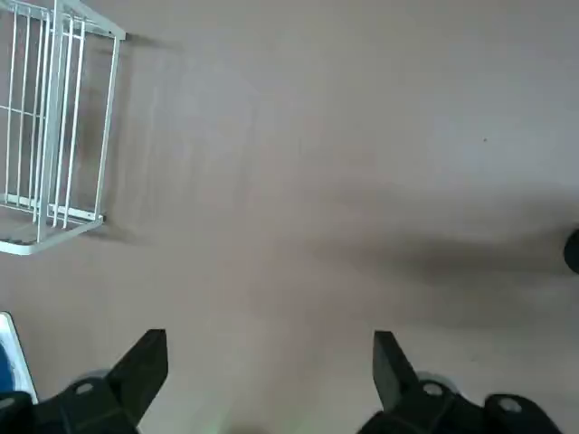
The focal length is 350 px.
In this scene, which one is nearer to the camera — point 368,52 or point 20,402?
point 20,402

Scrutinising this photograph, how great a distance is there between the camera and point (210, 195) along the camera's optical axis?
59.5cm

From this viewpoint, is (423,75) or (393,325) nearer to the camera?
(423,75)

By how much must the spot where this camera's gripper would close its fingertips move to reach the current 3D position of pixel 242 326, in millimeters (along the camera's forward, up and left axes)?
(488, -142, 82)

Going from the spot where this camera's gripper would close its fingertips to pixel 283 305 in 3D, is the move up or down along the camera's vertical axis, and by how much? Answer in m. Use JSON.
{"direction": "down", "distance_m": 0.100}

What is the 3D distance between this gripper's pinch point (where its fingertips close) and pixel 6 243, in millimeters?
440

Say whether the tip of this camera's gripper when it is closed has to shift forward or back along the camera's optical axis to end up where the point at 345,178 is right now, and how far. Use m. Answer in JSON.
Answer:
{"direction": "forward", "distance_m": 0.428}

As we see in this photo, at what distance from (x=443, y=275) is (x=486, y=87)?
12.46 inches

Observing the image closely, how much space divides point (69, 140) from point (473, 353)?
0.805 metres

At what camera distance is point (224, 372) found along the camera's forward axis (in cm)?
66.5

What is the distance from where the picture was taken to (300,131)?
569 millimetres

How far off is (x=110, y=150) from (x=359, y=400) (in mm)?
640

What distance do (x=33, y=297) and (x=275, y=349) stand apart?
45.7cm

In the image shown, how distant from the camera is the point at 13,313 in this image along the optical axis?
25.54 inches

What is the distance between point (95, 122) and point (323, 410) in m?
0.664

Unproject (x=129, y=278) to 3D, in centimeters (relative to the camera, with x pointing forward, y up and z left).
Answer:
(62.9, -10.1, 29.0)

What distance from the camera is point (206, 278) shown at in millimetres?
626

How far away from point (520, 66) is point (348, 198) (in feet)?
1.095

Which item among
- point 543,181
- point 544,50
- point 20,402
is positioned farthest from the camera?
point 543,181

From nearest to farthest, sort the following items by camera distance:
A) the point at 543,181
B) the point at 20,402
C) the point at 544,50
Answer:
the point at 20,402, the point at 544,50, the point at 543,181

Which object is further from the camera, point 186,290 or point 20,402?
point 186,290

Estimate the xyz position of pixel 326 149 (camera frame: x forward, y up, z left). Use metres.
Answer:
(0.574, 0.118, -0.057)

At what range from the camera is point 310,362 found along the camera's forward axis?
0.657m

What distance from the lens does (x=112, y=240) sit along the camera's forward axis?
61.5 centimetres

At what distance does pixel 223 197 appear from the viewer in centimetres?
59.4

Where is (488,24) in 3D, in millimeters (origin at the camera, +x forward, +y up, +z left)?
(530, 301, -300)

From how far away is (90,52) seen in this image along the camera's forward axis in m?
0.548
